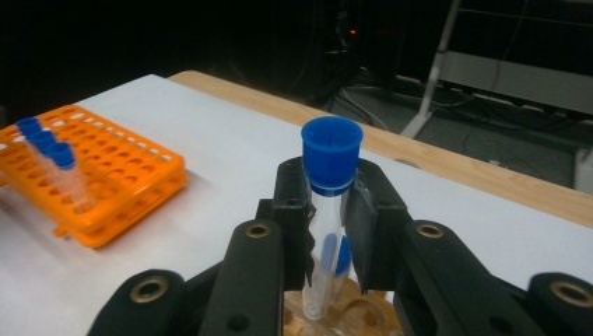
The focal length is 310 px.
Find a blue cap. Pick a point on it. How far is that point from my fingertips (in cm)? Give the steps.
Where the fingertips would meet: at (319, 185), depth ≈ 11.2 cm
Blue cap: at (330, 133), depth ≈ 7.5 cm
Ahead = object depth - fingertip depth = 7.5 - 11.2 = -3.7 cm
Right of the fingertips ≈ 0.0 cm
Down from the fingertips ≈ -1.5 cm
Total distance = sqrt(ahead^2 + right^2 + down^2) = sqrt((-3.7)^2 + 0.0^2 + (-1.5)^2) = 4.0 cm
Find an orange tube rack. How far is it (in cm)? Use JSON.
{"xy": [132, 171], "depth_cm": 32.4}
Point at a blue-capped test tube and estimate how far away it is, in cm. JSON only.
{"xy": [70, 178], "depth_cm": 25.5}
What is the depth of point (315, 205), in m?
0.085
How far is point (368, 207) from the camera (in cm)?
7.6
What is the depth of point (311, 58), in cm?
153.6
